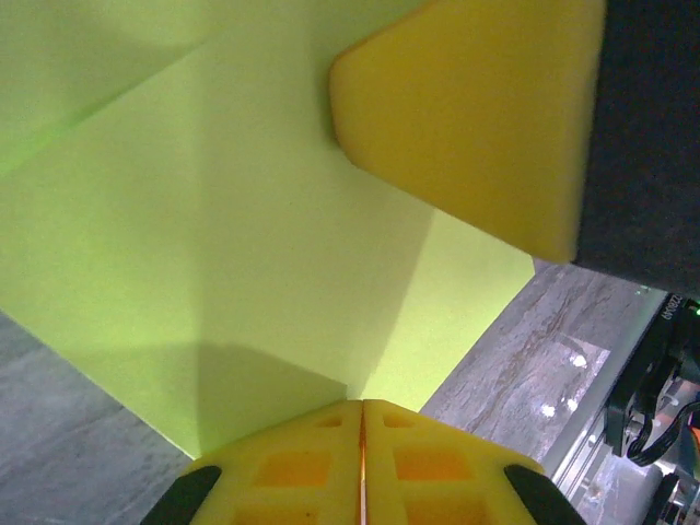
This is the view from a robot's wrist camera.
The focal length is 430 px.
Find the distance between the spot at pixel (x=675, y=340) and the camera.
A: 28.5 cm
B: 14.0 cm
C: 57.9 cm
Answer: A
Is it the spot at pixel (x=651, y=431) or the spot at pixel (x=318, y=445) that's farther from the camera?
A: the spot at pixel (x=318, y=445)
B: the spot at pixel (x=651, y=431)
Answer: B
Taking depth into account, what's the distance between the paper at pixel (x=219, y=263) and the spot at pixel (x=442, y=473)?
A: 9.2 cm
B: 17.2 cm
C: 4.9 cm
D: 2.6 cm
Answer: C
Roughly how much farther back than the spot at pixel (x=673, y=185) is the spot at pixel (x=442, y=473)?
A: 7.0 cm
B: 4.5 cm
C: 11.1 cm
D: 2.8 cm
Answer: D
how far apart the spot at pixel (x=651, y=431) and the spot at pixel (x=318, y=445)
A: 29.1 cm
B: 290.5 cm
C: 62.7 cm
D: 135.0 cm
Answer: A
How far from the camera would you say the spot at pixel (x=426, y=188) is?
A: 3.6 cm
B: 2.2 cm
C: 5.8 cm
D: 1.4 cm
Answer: C
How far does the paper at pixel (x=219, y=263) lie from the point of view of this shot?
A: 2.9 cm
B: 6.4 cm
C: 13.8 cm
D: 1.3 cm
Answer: B
